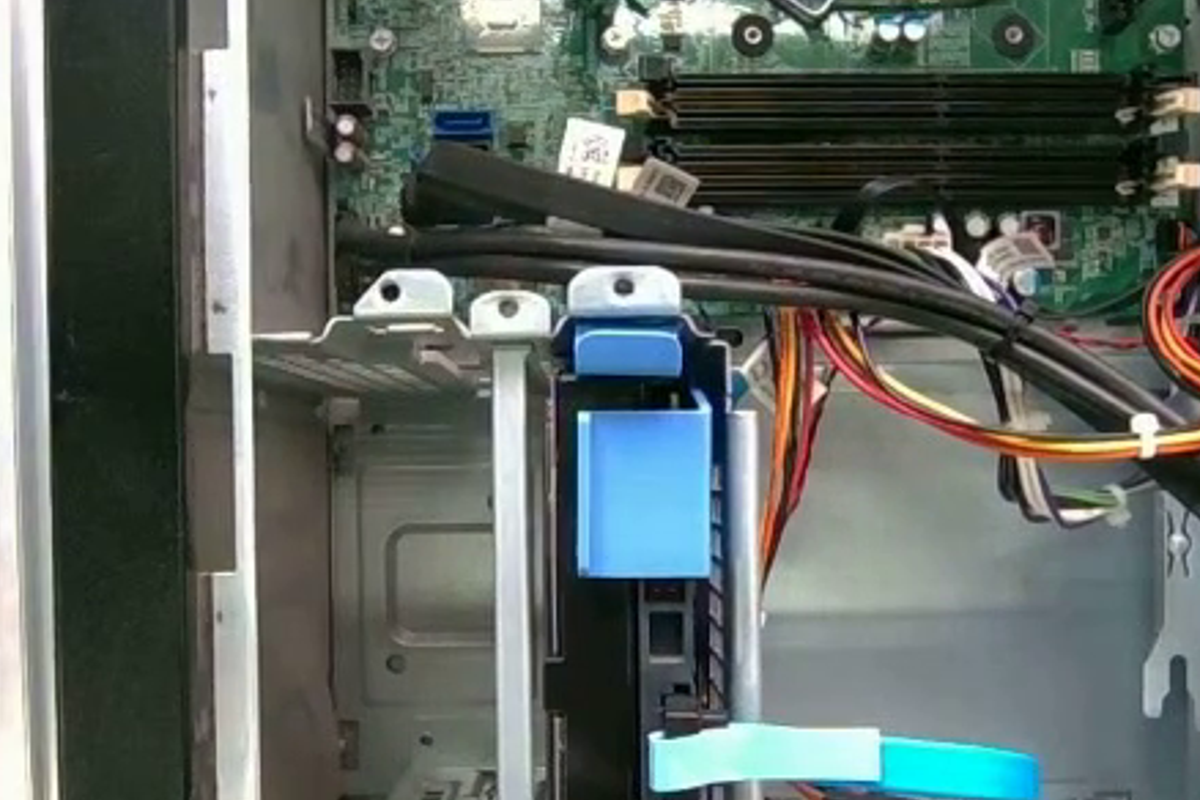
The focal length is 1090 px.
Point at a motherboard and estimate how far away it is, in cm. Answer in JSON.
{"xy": [921, 9], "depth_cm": 30.8}
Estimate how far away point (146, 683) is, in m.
0.152
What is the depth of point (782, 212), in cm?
30.7
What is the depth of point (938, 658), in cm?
32.7
